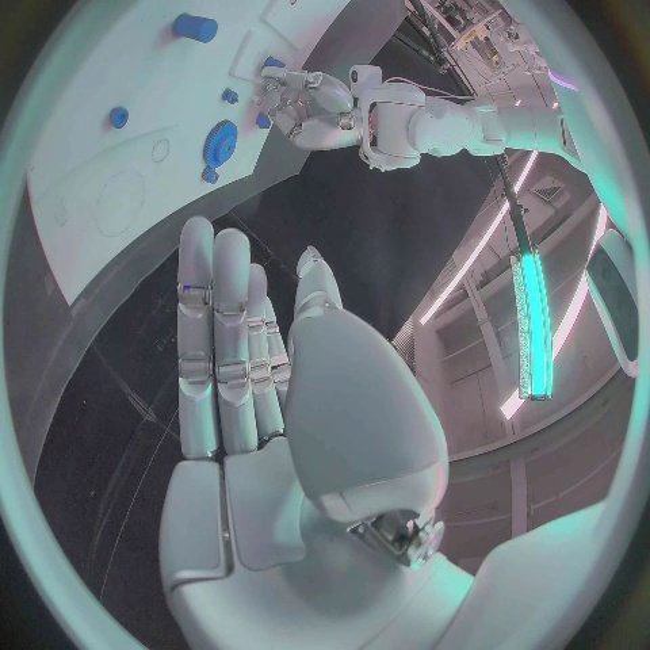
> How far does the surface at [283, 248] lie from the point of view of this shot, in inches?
40.1
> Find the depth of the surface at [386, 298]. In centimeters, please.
122.6
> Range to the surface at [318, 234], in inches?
40.2
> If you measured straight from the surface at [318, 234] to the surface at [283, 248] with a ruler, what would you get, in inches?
8.4
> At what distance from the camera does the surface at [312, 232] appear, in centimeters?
101.1
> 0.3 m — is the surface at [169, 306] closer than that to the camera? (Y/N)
N.
